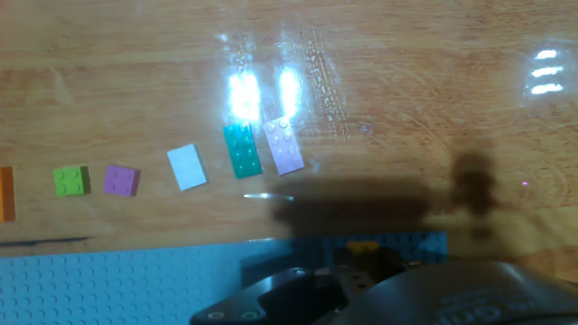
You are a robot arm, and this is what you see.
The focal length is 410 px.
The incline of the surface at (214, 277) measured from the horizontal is 1 degree.
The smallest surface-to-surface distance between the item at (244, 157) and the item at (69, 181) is 0.085 meters.
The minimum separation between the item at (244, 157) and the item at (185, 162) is 0.017 meters.
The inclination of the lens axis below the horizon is 87 degrees.
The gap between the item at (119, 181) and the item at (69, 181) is 0.011 meters.
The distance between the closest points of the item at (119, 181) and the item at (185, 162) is 0.020 meters.
